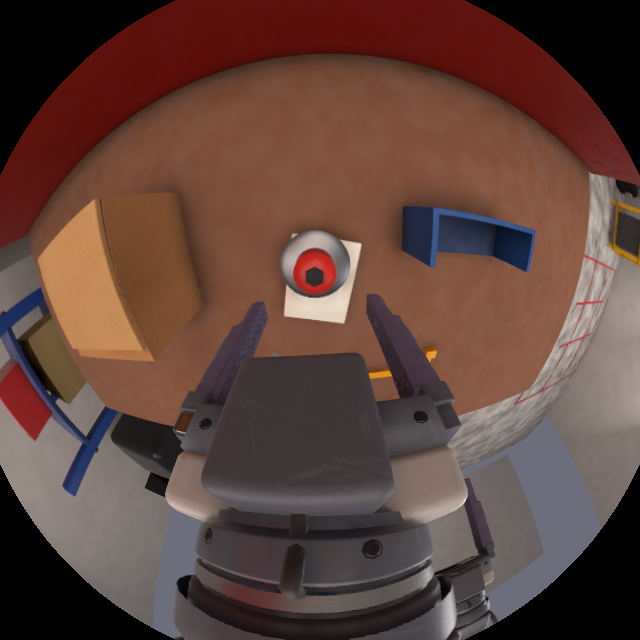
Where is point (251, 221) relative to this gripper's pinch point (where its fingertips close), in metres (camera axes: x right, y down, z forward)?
(-0.085, -0.117, 0.075)

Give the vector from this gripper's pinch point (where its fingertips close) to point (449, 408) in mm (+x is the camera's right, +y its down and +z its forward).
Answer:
(52, 44, -103)

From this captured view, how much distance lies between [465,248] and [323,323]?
0.824ft

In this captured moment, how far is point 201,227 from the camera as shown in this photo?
9.51 inches

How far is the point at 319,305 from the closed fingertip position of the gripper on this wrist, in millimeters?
129

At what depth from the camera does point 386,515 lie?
0.03 meters

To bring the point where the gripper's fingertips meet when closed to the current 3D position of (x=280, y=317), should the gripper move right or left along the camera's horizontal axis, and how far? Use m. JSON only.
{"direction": "left", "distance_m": 0.056}

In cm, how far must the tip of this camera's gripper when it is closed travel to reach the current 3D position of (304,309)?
13.3

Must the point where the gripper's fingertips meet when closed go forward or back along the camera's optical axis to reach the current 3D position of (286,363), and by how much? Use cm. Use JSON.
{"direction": "back", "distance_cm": 12.0}

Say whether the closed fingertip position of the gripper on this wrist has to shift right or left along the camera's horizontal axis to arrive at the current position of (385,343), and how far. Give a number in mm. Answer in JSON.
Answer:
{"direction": "right", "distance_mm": 41}

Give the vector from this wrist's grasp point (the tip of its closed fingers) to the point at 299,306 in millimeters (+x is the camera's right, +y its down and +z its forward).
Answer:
(-26, -8, 129)

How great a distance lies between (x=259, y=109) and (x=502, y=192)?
1.239 ft

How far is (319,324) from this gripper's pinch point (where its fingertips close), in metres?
0.15

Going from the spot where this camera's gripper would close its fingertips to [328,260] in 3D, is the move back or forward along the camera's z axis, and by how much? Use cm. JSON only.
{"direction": "forward", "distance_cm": 5.1}

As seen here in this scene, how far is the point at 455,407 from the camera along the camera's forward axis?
461 mm

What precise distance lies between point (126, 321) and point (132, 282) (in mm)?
39

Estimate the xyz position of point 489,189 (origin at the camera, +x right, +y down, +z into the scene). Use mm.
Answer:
(261, -201, 207)

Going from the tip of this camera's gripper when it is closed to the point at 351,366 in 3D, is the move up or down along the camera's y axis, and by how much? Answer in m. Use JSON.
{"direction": "down", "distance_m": 0.021}

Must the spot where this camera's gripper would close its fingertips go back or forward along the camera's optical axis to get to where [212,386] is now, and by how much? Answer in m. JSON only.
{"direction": "back", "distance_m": 0.085}

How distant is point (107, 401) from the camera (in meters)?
0.49
